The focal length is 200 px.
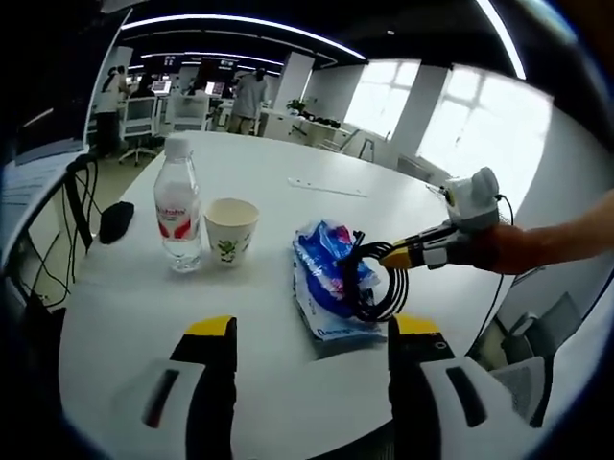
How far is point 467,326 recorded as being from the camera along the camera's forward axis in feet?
0.987

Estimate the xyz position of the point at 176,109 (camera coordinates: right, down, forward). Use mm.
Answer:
(-1691, -1479, 1732)

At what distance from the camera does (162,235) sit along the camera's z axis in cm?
19.1

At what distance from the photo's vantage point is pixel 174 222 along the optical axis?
18.2cm

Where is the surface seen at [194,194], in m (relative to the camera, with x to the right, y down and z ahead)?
(-0.126, -0.038, 0.185)

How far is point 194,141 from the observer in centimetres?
68.0

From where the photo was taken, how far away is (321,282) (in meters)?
0.282

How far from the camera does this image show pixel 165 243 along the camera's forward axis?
0.198 metres

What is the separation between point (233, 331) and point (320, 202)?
1.524ft

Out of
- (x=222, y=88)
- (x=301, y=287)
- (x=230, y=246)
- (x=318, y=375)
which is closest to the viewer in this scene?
(x=318, y=375)

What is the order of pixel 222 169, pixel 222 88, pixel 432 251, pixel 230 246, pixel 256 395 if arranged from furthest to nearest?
pixel 222 88, pixel 222 169, pixel 230 246, pixel 432 251, pixel 256 395

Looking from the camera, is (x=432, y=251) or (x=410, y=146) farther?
(x=410, y=146)

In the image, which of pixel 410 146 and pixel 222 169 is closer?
pixel 222 169

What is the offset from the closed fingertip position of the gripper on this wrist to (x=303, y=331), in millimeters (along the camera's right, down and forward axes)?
(-9, 76, 105)

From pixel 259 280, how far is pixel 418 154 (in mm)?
3148

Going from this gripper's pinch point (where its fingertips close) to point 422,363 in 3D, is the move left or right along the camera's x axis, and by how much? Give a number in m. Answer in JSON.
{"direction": "right", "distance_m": 0.048}

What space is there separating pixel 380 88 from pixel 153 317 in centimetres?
455.5

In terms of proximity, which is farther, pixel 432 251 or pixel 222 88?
pixel 222 88

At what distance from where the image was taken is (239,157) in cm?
64.5

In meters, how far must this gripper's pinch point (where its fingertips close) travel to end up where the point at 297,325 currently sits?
0.131

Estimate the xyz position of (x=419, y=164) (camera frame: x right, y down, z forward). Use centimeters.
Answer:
(159.4, -98.0, 262.4)

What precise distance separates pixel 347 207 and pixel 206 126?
2.551 metres

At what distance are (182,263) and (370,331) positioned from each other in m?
0.262

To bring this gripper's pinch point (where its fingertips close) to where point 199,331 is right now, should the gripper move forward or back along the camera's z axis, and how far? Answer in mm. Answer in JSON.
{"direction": "back", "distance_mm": 42}

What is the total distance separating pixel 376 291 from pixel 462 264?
0.155 meters

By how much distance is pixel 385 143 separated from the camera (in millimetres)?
3191

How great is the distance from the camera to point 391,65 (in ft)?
9.360
